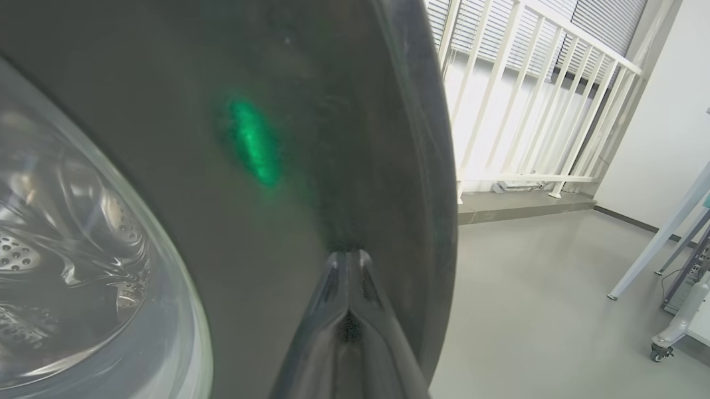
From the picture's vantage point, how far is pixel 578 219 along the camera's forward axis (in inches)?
74.26

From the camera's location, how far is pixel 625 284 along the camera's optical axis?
1.155 m

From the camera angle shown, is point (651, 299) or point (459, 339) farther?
point (651, 299)

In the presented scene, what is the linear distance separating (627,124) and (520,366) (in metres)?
1.901

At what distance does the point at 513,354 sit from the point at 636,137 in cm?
183.1

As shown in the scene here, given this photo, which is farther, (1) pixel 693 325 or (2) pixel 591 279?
(2) pixel 591 279

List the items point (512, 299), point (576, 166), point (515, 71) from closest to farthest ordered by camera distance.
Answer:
point (512, 299) < point (515, 71) < point (576, 166)

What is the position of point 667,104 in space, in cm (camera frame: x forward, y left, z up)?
(177.8, -174.8, 53.3)

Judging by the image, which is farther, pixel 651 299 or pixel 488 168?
pixel 488 168

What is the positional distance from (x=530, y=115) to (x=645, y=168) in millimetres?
930

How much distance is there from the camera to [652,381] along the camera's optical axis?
2.691 feet

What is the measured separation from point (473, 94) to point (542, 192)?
3.101 ft

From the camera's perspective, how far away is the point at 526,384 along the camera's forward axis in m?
0.745

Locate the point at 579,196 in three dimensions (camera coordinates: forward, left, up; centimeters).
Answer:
(208.5, -144.1, 2.1)

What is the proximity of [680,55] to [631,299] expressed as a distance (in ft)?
4.818

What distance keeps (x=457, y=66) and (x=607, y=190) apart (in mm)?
1484

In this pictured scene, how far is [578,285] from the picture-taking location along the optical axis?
120.4 cm

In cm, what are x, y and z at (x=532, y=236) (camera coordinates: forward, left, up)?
(155.4, -84.9, -17.8)

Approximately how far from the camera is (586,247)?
1.534 metres

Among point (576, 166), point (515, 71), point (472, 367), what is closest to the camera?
point (472, 367)

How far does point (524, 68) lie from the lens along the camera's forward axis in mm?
1481

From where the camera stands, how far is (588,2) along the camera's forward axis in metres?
1.554

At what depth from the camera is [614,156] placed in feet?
6.577
